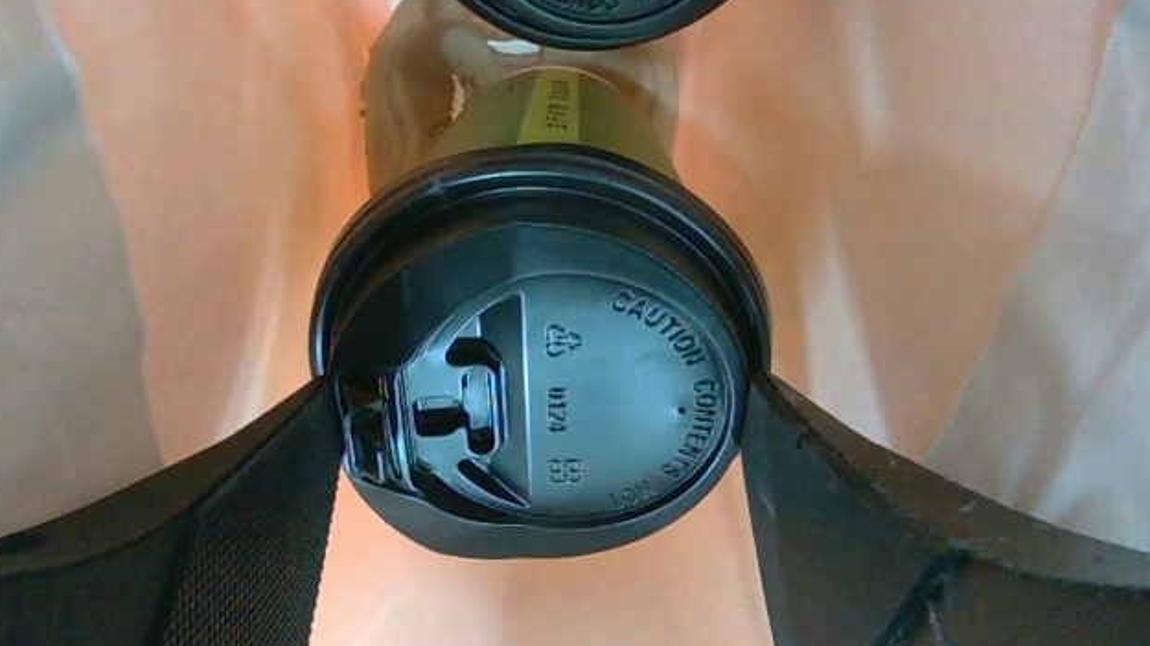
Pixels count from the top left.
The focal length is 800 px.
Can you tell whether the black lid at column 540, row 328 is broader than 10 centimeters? no
